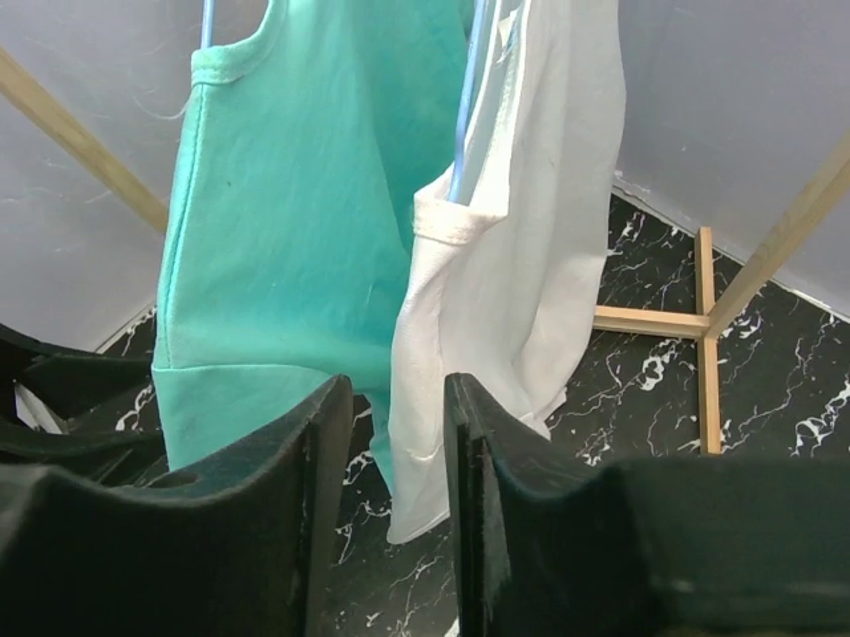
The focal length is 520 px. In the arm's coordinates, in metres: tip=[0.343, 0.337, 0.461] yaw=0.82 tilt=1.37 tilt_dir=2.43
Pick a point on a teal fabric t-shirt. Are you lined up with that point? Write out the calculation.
Teal fabric t-shirt: at (320, 120)
Going straight down, the gripper lands at: (494, 537)
Offset right in the image ≈ -0.061 m
Offset up in the image ≈ 0.188 m
Image right, in the arm's axes = (cos(yaw), sin(yaw)) = (cos(0.82), sin(0.82)) = (0.682, 0.731)
Image up, in the arm's axes = (-sin(yaw), cos(yaw)) = (-0.731, 0.682)
Move = offset right · image right + offset up · image up = -0.061 · (0.682, 0.731) + 0.188 · (-0.731, 0.682) = (-0.179, 0.084) m
Target = tip + move = (0.343, 0.337) + (-0.179, 0.084) = (0.164, 0.421) m
Length of the move = √((-0.179)² + 0.084²) = 0.198 m
Lined up (within 0.02 m)? 0.198 ≥ 0.02, so no
